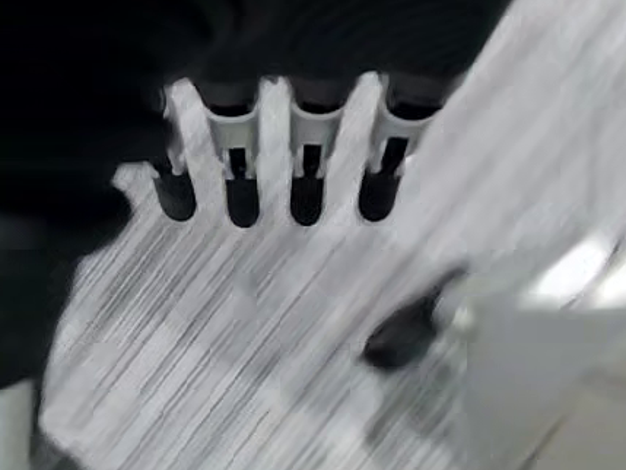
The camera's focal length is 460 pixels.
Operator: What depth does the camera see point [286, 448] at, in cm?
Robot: 57.5 cm
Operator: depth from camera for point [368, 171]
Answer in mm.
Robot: 171 mm
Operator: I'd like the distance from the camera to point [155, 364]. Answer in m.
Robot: 0.585 m
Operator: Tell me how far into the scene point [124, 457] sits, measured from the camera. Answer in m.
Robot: 0.565 m
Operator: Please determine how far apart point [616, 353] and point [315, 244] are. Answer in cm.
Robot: 44.9 cm
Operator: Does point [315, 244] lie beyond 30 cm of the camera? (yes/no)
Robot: Yes
